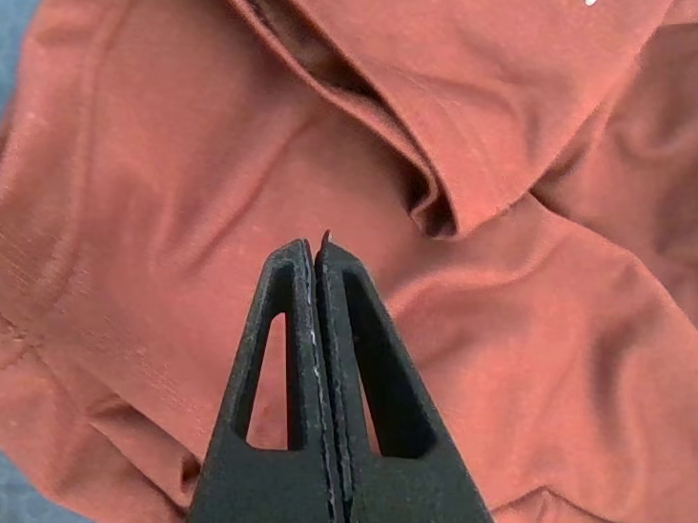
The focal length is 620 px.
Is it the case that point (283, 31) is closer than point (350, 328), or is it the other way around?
point (350, 328)

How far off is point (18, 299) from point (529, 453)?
17.0 centimetres

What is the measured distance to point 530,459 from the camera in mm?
218

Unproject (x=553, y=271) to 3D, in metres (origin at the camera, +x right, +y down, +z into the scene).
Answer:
(0.072, 0.004, 0.235)

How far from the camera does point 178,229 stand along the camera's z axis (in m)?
0.180

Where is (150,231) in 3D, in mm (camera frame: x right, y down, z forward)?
(-58, -9, 175)

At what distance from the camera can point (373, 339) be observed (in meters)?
0.104

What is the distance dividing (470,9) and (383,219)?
0.220 ft

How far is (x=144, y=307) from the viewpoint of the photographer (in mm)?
171

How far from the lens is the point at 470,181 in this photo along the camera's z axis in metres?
0.192

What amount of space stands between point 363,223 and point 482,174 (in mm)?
39

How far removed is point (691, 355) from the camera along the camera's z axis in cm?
25.1

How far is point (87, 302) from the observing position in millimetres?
162

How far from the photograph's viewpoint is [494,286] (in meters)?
0.222

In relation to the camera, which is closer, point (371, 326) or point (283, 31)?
point (371, 326)

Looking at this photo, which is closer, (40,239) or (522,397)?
(40,239)

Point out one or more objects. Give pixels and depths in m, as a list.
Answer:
- folded cloth (181,170): 0.183 m
